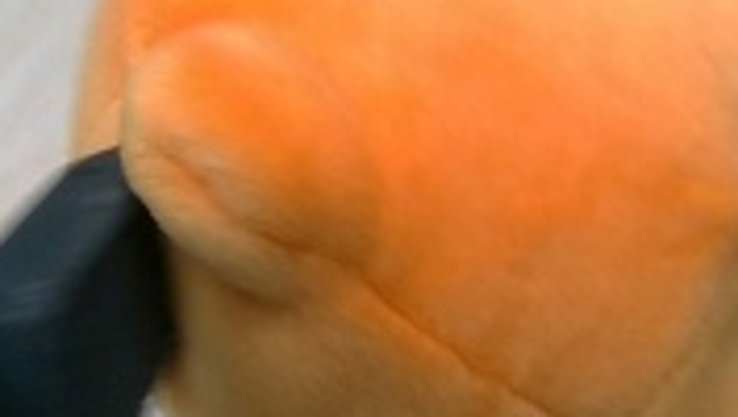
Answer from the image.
Q1. Could you estimate how far the spot at x=43, y=77 is from the camera? A rough figure will do. Answer in a sentence.
A1. It's roughly 25 centimeters from the lens.

Q2. Based on this photo, what's the distance between the spot at x=573, y=323 and the spot at x=127, y=310? A rough figure will do. Tell me briefly.
A2. Approximately 4 centimeters.

Q3. Where along the depth axis is the toy seen at x=473, y=56, counting from the camera? A rough figure will do. Tell me briefly.
A3. Estimated at 8 centimeters.

Q4. What distance is there between the toy seen at x=473, y=56 and the spot at x=43, y=77? A rough figure will do. Answer in a sentence.
A4. I get 20 centimeters.

